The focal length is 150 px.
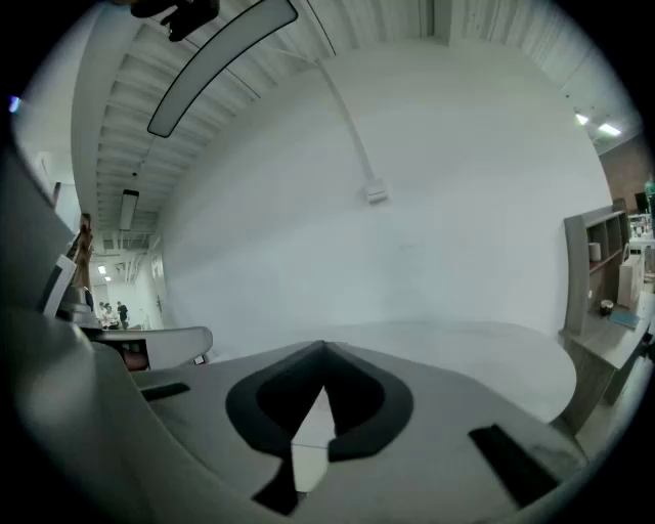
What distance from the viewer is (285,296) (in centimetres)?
80.9

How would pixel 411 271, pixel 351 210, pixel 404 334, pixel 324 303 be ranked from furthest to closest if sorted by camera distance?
pixel 324 303
pixel 351 210
pixel 411 271
pixel 404 334

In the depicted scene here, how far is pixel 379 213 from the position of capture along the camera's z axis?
605mm

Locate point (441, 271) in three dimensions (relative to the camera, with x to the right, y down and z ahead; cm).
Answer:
(45.6, 4.5, 52.1)

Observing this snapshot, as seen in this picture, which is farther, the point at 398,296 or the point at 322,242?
the point at 322,242

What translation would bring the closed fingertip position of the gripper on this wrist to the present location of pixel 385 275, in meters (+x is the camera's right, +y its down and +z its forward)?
(0.255, 0.012, 0.510)

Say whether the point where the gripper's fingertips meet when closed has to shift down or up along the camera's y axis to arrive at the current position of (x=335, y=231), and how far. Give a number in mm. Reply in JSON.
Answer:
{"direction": "up", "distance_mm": 183}

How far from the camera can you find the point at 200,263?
1.133m

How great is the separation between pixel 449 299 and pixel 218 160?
5.908 ft

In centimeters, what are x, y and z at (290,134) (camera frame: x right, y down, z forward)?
(-21.1, -73.4, 73.0)

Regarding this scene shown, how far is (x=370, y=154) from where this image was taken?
585mm

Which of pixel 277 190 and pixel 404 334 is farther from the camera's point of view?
pixel 277 190

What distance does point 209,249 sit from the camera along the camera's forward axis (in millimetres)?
1064

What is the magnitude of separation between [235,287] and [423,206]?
1.167 meters

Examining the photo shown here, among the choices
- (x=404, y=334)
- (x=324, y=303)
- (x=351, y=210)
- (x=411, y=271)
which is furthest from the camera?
(x=324, y=303)

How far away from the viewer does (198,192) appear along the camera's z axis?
1.127m

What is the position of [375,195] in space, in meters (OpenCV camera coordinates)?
(0.194, -0.258, 0.568)

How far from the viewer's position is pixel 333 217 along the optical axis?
682 mm

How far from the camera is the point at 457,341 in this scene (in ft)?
1.138

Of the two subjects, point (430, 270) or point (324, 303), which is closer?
point (430, 270)

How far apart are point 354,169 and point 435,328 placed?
729 millimetres

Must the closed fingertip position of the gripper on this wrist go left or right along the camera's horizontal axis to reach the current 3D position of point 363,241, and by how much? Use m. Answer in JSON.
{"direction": "right", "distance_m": 0.167}

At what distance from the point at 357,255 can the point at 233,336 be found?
1.112 meters

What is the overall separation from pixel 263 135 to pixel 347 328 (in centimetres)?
125.7

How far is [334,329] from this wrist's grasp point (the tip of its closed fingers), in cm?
63.9

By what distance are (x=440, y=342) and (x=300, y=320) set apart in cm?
64.5

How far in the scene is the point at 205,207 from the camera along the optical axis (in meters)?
1.077
